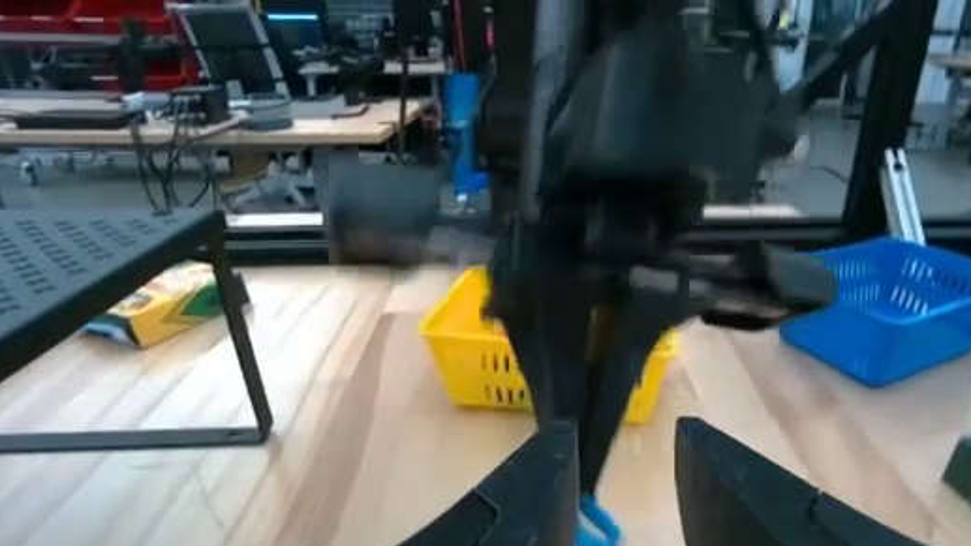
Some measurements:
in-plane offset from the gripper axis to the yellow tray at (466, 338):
7 centimetres to the left; 6 centimetres down.
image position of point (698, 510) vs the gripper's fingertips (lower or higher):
Lower.
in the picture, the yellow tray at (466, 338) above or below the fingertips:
Above.
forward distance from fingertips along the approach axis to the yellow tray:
23 centimetres.
